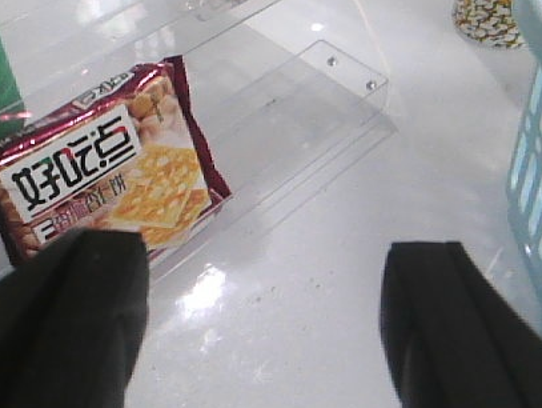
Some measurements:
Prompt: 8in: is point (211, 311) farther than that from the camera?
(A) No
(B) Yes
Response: (B)

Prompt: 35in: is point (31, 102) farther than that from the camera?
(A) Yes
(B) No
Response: (B)

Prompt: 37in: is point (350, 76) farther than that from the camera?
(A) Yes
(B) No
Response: (B)

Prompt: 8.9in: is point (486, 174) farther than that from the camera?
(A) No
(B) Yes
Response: (B)

